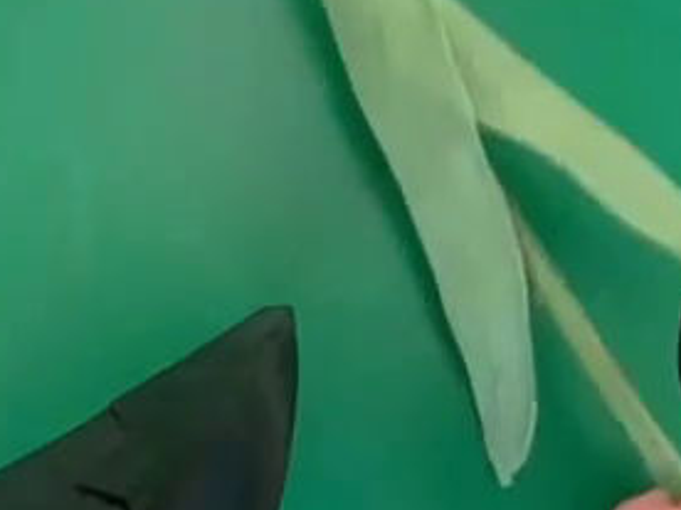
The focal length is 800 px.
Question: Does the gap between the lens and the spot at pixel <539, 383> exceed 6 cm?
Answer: Yes.

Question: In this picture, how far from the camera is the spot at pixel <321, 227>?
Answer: 12.2 cm.

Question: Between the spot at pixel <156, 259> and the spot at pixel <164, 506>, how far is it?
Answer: 5.7 cm.

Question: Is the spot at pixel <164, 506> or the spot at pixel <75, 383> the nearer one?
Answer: The spot at pixel <164, 506>.

